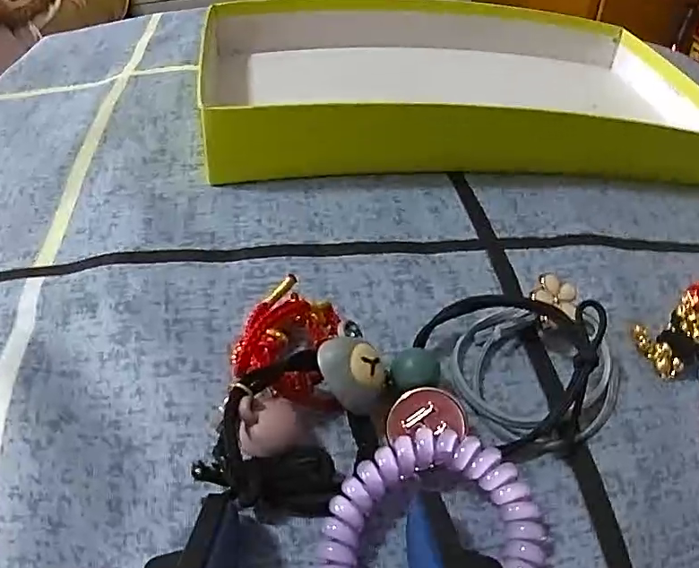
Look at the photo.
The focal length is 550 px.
What's the z-distance of pixel (x=150, y=31) from the camera? Reply in plain English.
Measured from the camera, pixel (x=150, y=31) is 0.339 m away.
What is the distance between the camera and pixel (x=694, y=346)? Reply in plain English.
In camera coordinates, pixel (x=694, y=346) has a depth of 0.149 m.
Does pixel (x=547, y=51) lie farther from the camera than pixel (x=125, y=558)? True or false?
True
What distance separates pixel (x=395, y=561) from the camera? Reply in plain English.
Pixel (x=395, y=561) is at a depth of 0.111 m.
Give the depth of pixel (x=484, y=423) relative to the camera. Reply in plain English.
Pixel (x=484, y=423) sits 0.138 m from the camera.
What's the camera's distance to pixel (x=115, y=98)? Reply in plain English.
Looking through the camera, pixel (x=115, y=98) is about 0.260 m away.
